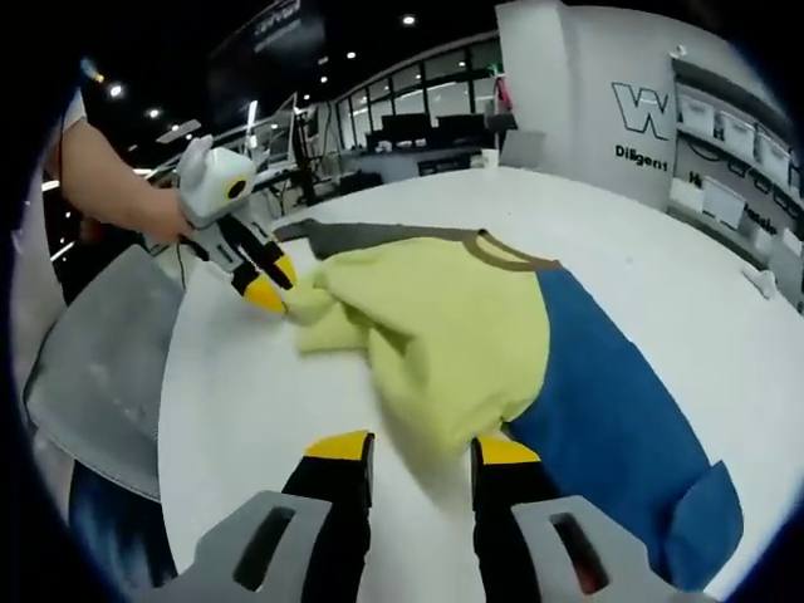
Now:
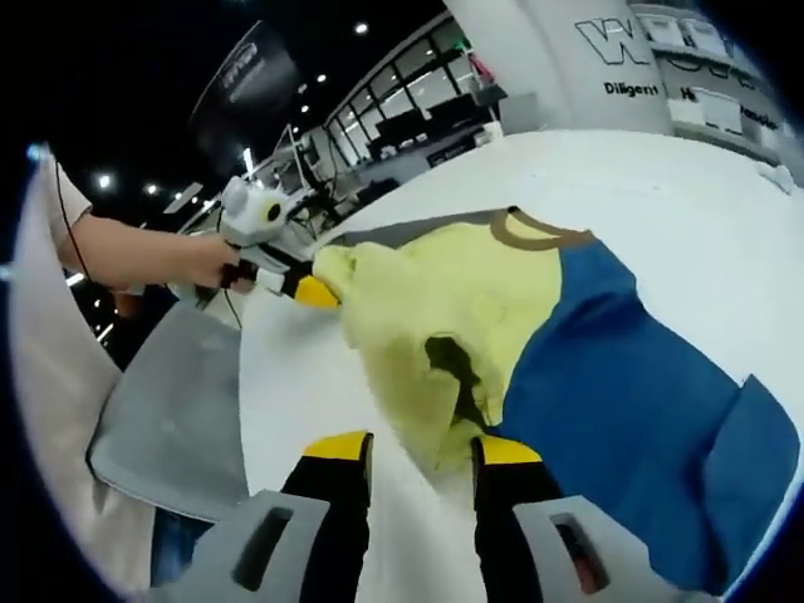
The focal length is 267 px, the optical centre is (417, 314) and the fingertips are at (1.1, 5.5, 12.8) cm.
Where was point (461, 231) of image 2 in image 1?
[430, 244]
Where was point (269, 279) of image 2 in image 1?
[219, 271]
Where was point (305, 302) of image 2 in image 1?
[254, 301]
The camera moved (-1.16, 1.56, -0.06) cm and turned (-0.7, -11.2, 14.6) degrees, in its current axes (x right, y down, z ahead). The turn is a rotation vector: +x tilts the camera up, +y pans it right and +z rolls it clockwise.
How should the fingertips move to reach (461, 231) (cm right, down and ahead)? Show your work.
In image 1: (430, 244)
Lens distortion: too large to triangulate
Estimated depth ≈ 33.3 cm
Right of the camera ≈ 5.8 cm
Down from the camera ≈ -10.8 cm
From the fingertips = (right, down, depth) − fingertips = (5.8, -10.8, 33.3) − (1.1, 5.5, 12.8) = (4.7, -16.3, 20.5) cm
Between the fingers? no
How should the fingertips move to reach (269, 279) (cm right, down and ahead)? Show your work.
In image 1: (219, 271)
Lens distortion: too large to triangulate
Estimated depth ≈ 26.1 cm
Right of the camera ≈ -16.4 cm
Down from the camera ≈ -3.9 cm
From the fingertips = (right, down, depth) − fingertips = (-16.4, -3.9, 26.1) − (1.1, 5.5, 12.8) = (-17.5, -9.4, 13.3) cm
Between the fingers? no
